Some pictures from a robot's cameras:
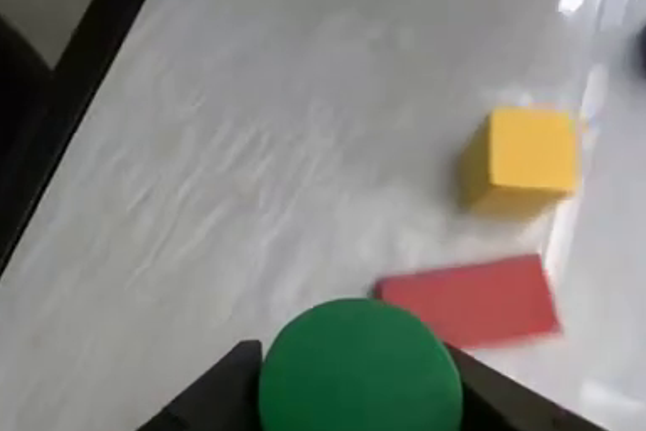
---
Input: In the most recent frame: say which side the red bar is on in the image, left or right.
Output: Right
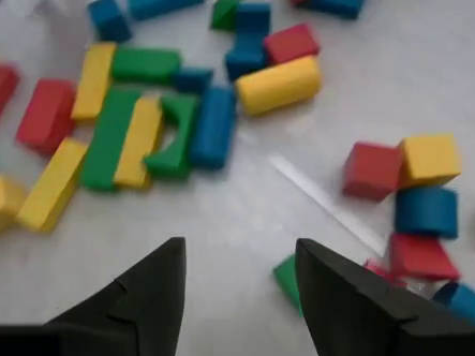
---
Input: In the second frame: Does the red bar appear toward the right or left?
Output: Left
